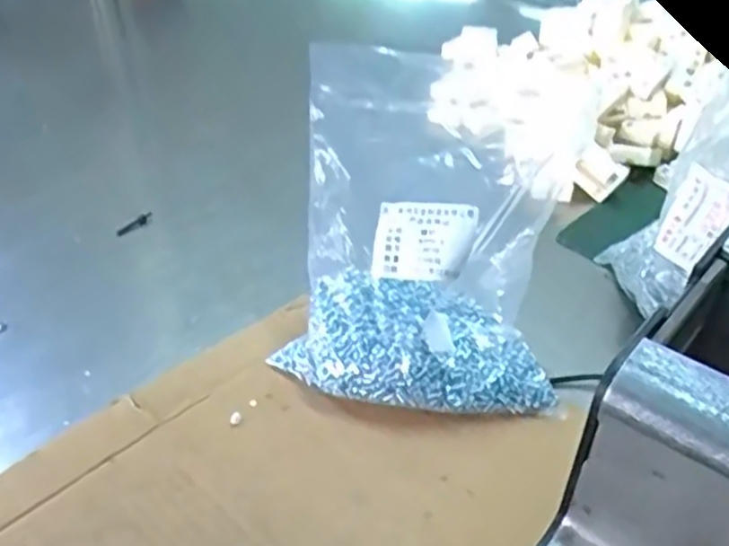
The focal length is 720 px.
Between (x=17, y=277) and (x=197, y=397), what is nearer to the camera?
(x=197, y=397)

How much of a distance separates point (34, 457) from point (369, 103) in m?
0.241

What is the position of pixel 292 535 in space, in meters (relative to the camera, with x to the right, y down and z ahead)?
(-0.031, 0.113, 0.310)

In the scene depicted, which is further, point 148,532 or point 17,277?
point 17,277

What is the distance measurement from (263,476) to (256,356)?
0.078m

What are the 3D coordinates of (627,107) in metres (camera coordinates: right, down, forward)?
(0.207, -0.130, 0.567)

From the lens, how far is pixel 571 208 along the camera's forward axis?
0.525 m

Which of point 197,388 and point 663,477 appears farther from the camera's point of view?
point 197,388

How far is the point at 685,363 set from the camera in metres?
0.194

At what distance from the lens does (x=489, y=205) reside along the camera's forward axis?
0.370 metres

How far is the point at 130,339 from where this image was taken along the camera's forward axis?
0.423m

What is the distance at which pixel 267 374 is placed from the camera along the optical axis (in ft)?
1.259

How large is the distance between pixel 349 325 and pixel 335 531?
10.1cm

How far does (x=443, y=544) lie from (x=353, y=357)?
0.097m

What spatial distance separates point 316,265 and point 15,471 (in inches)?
6.77

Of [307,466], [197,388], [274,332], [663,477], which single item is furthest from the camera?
[274,332]

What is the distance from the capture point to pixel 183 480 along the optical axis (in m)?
0.328

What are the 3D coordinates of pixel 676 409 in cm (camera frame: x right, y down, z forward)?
(8.0, 3.5, 18.5)

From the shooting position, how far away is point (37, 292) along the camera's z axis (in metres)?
0.440

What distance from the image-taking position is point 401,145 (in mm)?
382

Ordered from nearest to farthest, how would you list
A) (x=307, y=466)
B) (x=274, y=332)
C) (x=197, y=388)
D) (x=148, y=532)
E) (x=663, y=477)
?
(x=663, y=477) < (x=148, y=532) < (x=307, y=466) < (x=197, y=388) < (x=274, y=332)

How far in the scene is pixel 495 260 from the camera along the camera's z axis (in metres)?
0.372

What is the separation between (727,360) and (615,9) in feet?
1.497
